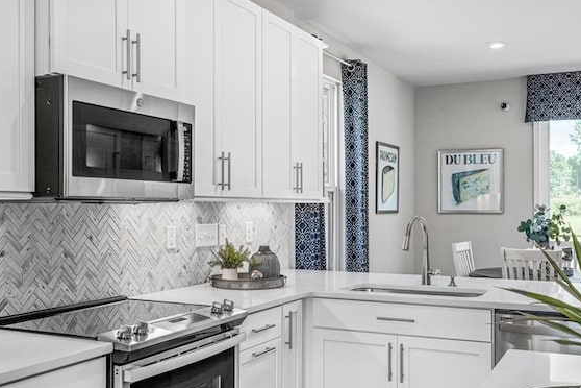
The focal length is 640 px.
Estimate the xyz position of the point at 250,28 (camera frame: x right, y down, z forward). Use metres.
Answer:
(-0.20, -0.84, 3.26)

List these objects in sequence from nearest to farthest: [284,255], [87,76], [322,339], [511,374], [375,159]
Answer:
[511,374] → [87,76] → [322,339] → [284,255] → [375,159]

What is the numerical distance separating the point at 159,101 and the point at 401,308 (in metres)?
1.47

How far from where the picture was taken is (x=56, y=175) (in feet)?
6.59

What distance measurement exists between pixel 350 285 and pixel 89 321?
1563mm

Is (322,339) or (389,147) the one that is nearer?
(322,339)

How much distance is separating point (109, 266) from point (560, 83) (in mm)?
5207

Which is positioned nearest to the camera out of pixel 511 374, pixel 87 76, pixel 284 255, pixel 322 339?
pixel 511 374

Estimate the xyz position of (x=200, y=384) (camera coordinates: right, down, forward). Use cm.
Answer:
(-32, 68, 229)

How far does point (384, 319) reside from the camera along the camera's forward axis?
3.05 meters

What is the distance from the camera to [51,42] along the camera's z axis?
6.68ft

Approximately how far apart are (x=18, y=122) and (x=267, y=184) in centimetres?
158

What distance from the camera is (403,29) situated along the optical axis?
4.91 m

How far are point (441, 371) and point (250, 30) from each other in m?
1.90

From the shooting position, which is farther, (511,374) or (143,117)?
(143,117)

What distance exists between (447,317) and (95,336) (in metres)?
1.64

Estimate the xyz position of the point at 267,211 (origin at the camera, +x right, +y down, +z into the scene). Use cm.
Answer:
(-15, 11, 403)

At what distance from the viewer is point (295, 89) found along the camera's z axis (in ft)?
12.1

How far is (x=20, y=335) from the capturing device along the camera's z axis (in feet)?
6.67

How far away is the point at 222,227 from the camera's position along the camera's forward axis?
3563mm

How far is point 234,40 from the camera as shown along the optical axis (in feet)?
10.3

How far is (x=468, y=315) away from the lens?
9.49 ft

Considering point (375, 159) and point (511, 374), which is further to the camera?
point (375, 159)
